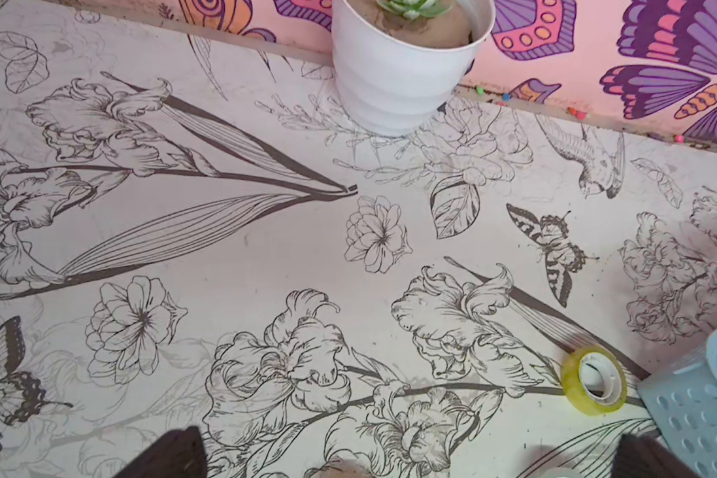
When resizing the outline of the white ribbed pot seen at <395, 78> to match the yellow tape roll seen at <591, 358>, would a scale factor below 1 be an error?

no

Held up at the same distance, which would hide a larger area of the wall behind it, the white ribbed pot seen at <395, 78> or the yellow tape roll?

the white ribbed pot

